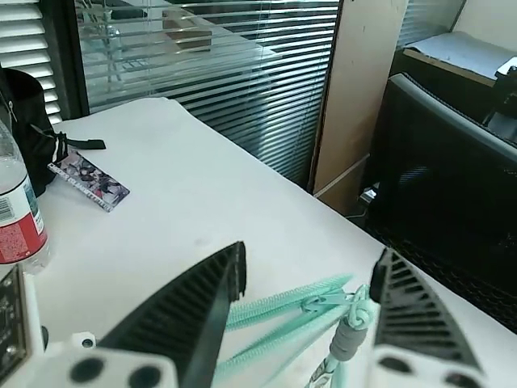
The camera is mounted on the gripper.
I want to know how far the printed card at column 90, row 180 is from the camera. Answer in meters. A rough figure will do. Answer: 0.51
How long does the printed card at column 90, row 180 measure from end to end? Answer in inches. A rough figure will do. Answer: 4
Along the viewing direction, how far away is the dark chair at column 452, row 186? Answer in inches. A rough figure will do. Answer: 21
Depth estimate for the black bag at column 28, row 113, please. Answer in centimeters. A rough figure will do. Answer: 44
